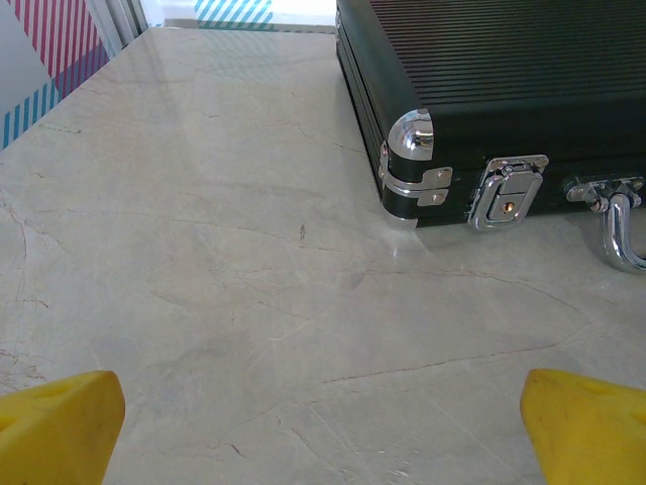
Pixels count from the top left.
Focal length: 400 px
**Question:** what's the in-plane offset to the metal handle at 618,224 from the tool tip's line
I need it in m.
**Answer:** Right by 0.135 m, then up by 0.002 m

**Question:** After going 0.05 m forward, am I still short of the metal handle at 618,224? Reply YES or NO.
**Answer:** YES

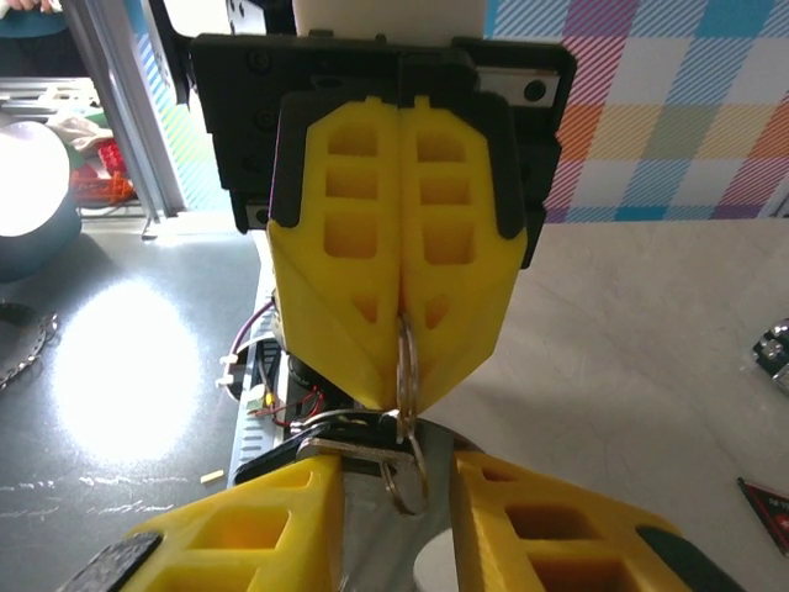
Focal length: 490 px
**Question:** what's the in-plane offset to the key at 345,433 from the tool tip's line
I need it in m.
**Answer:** Left by 0.010 m, then up by 0.009 m

